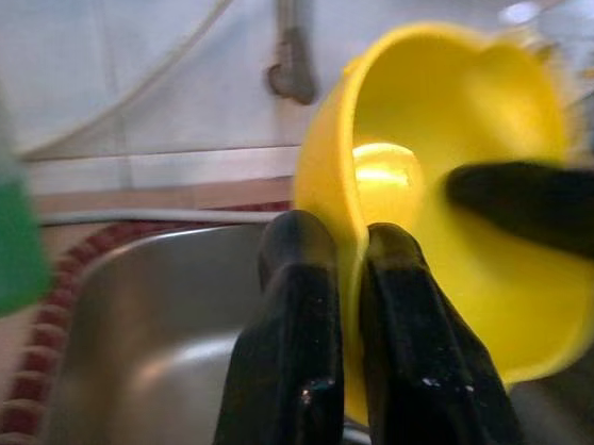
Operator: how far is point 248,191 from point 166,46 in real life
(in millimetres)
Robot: 157
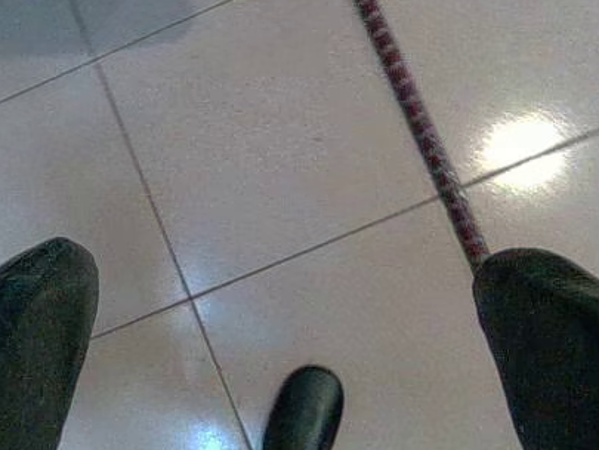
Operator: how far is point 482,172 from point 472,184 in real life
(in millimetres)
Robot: 17
